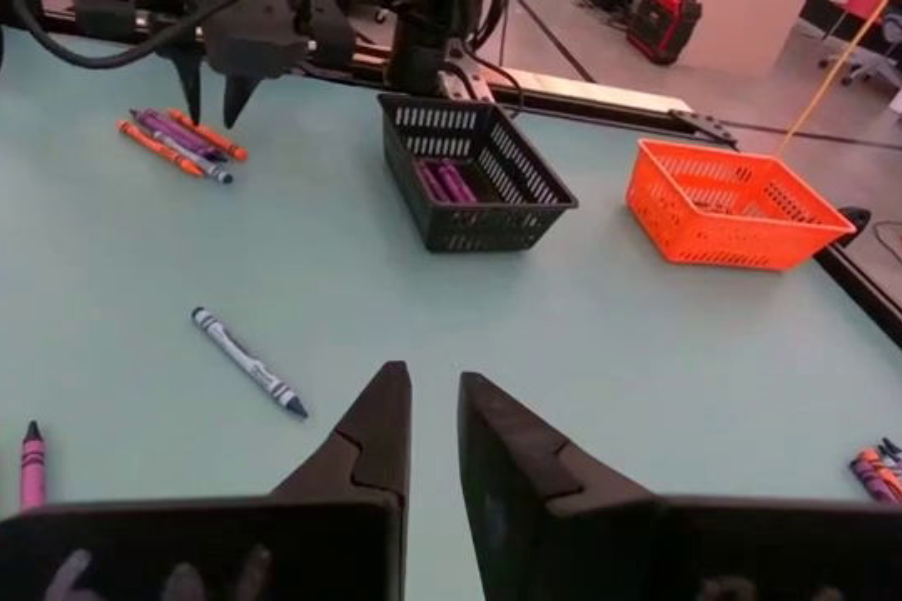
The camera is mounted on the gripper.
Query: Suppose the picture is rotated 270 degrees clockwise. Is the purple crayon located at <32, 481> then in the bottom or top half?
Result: Bottom
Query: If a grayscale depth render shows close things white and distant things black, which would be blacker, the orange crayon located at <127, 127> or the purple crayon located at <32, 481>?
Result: The orange crayon
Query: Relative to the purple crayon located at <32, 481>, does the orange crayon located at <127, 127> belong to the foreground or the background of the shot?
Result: The background
